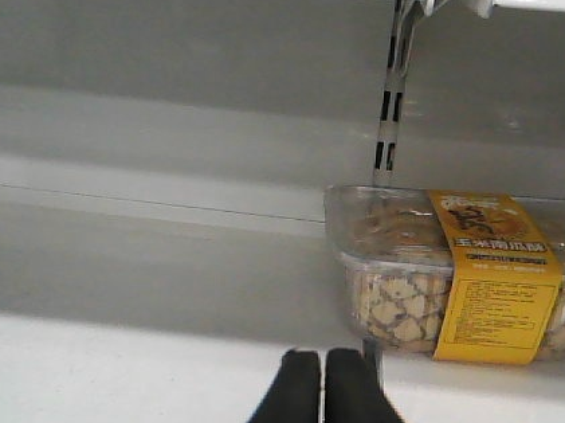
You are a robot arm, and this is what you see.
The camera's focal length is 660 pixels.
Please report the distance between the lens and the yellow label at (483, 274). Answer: approximately 17.7 inches
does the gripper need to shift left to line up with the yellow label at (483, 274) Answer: no
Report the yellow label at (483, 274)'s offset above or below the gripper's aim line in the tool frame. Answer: 4.6 inches down
